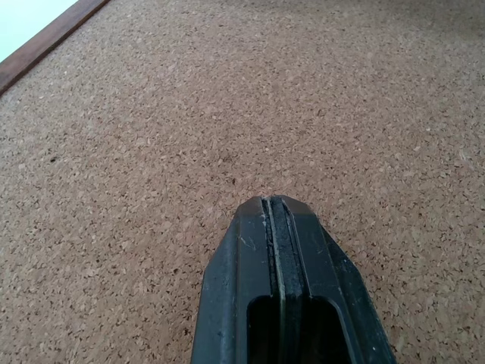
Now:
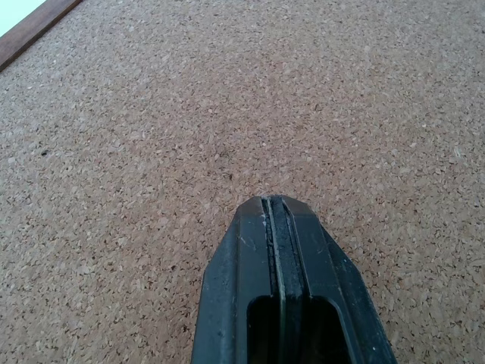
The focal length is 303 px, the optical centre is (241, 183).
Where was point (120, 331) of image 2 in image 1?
[122, 334]
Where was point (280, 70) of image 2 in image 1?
[283, 77]
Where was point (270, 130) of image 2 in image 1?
[273, 136]
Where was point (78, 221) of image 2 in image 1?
[83, 225]
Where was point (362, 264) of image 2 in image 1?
[366, 268]
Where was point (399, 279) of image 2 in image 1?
[404, 283]
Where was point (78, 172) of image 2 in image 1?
[85, 177]
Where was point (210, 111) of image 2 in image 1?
[214, 118]
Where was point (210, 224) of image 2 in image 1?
[212, 228]
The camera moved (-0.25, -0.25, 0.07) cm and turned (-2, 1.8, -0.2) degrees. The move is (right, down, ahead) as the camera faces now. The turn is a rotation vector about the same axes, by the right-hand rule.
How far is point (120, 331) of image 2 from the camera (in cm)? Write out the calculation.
Match in image 1: (122, 334)
Lens distortion: small
Corrected for the turn = (122, 334) rotated by (2, -1.8, 0.2) degrees = (112, 322)
Parallax in y = 322 - 331 = -9 px, too small to triangulate
Estimated depth ≈ 9.1 cm
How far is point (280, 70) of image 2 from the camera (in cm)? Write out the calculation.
Match in image 1: (283, 77)
Lens distortion: small
Corrected for the turn = (283, 77) rotated by (2, -1.8, 0.2) degrees = (274, 66)
Parallax in x = 274 - 280 = -6 px, too small to triangulate
Estimated depth ≈ 14.5 cm
